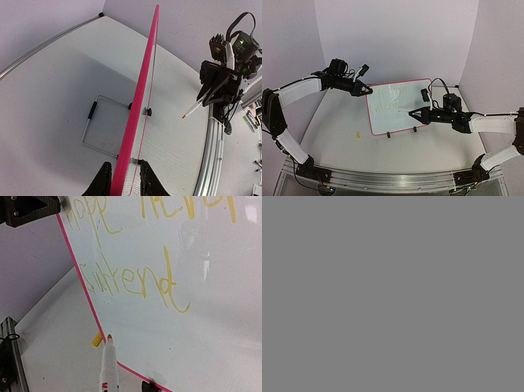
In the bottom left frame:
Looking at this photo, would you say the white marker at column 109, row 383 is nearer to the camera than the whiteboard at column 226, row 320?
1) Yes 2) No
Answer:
1) Yes
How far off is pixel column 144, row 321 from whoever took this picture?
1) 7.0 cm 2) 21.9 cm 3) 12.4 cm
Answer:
2) 21.9 cm
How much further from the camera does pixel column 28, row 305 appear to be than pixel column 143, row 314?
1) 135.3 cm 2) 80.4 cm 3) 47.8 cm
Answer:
3) 47.8 cm
